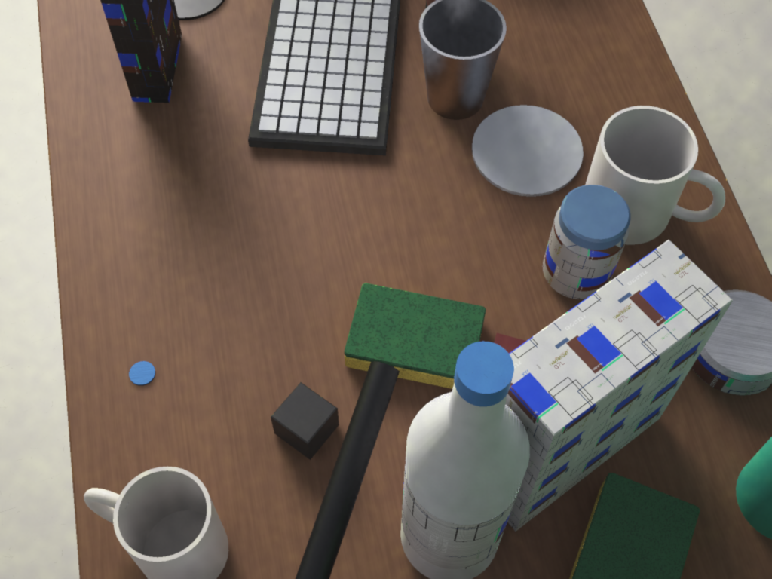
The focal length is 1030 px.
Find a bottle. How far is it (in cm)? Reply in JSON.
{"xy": [464, 469], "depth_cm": 59.7}
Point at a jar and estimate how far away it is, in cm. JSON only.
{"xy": [586, 240], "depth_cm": 81.8}
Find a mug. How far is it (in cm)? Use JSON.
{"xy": [650, 157], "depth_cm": 93.5}
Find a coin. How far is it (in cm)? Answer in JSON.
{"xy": [142, 373], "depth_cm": 85.9}
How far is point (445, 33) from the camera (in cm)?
97.3
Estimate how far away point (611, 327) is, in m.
0.658
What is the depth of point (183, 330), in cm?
88.1
